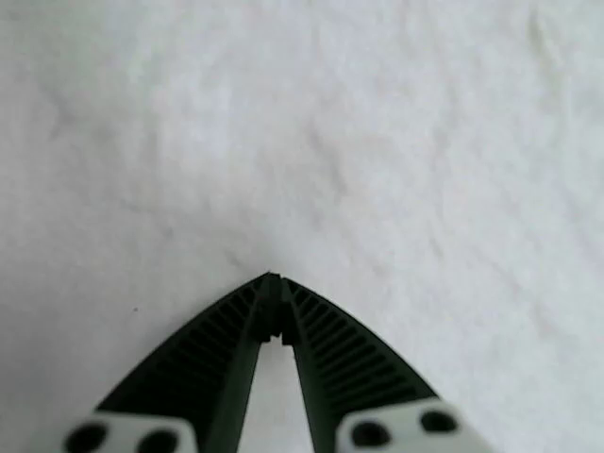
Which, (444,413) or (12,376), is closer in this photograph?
(444,413)

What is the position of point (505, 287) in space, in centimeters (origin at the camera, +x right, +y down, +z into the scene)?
(6.1, 1.8, 12.7)

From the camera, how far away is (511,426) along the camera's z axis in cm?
13.1

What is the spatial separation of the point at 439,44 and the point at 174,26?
0.258 feet

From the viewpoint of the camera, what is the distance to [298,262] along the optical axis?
0.13 metres

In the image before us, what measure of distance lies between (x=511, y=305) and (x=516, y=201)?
31 mm

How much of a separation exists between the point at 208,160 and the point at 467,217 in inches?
3.16

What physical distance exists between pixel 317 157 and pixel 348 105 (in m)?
0.02

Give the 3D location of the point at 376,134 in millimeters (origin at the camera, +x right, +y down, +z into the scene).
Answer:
(22, -27, 127)

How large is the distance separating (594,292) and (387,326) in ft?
0.20

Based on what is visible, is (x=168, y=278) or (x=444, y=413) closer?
(x=444, y=413)

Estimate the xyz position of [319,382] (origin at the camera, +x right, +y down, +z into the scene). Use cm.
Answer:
(0.4, 3.3, 9.0)

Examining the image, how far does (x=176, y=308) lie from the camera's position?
0.14 metres

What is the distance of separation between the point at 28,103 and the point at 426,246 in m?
0.13

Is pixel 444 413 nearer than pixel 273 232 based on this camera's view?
Yes

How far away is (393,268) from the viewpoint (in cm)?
13.0

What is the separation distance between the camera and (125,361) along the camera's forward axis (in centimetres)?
14.0

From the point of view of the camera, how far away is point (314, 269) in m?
0.13

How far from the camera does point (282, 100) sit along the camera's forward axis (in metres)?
0.13

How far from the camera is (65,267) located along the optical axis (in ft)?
0.46

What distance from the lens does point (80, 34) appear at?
0.433 ft
